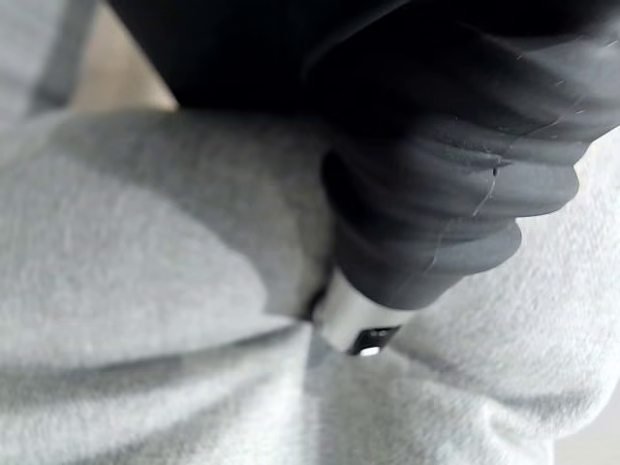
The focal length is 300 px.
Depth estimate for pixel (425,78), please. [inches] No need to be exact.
2in

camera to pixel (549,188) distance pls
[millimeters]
57mm

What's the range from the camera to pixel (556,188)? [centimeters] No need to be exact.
6cm

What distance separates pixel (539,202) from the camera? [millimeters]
58mm

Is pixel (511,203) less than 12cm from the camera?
Yes

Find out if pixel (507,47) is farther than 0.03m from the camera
Yes

